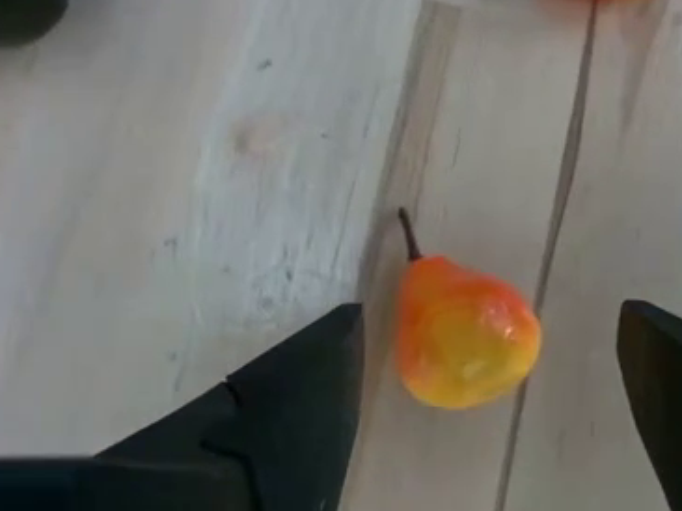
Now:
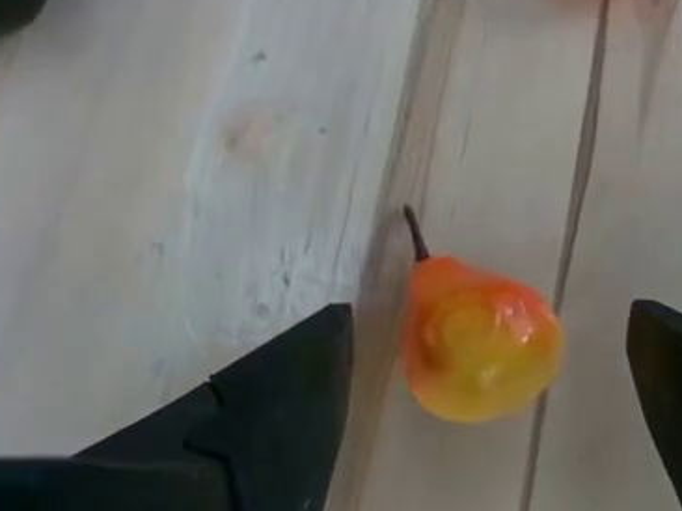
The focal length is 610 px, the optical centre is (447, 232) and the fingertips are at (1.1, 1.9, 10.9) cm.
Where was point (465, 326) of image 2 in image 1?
[452, 325]
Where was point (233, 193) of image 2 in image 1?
[241, 192]
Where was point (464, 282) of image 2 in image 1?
[453, 282]
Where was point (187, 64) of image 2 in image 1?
[198, 70]
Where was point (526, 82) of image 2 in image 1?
[516, 93]
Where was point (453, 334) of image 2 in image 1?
[441, 332]
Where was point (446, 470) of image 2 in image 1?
[432, 451]
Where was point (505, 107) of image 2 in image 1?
[496, 115]
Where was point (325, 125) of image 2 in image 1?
[327, 130]
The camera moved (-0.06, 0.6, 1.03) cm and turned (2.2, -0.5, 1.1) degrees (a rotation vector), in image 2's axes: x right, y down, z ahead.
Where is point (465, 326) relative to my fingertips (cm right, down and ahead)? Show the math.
Match in image 1: (452, 325)
Lens distortion: small
Without the rotation = (452, 325) rotated by (-2.2, 0.5, -1.1) degrees = (459, 349)
Disparity in y = 349 - 326 = 23 px
Pixels from centre = 349 - 232 = 117 px
Depth = (focal length · move down - pixels from centre · move ahead) / disparity = (610 · 0.6 - 117 · 1.03) / 23 = (366 - 120.51) / 23 = 245.49 / 23 = 10.7 cm
Right of the camera = (x - centre x) · depth / focal length = (465 - 447) · 10.7 / 610 = 0.3 cm
Down from the camera = (y - centre y) · depth / focal length = (326 - 232) · 10.7 / 610 = 1.6 cm
From the fingertips = (right, down, depth) - fingertips = (0.3, 1.6, 10.7) - (1.1, 1.9, 10.9) = (-0.8, -0.3, -0.2) cm
If I closed now, would that point be between the fingertips? yes
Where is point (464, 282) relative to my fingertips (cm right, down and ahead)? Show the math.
Match in image 1: (453, 282)
Lens distortion: small
Without the rotation = (453, 282) rotated by (-2.2, 0.5, -1.1) degrees = (460, 305)
Disparity in y = 305 - 282 = 23 px
Pixels from centre = 305 - 232 = 73 px
Depth = (focal length · move down - pixels from centre · move ahead) / disparity = (610 · 0.6 - 73 · 1.03) / 23 = (366 - 75.19) / 23 = 290.81 / 23 = 12.6 cm
Right of the camera = (x - centre x) · depth / focal length = (464 - 447) · 12.6 / 610 = 0.4 cm
Down from the camera = (y - centre y) · depth / focal length = (282 - 232) · 12.6 / 610 = 1.0 cm
From the fingertips = (right, down, depth) - fingertips = (0.4, 1.0, 12.6) - (1.1, 1.9, 10.9) = (-0.7, -0.9, 1.7) cm
If I closed now, would that point be between the fingertips? no
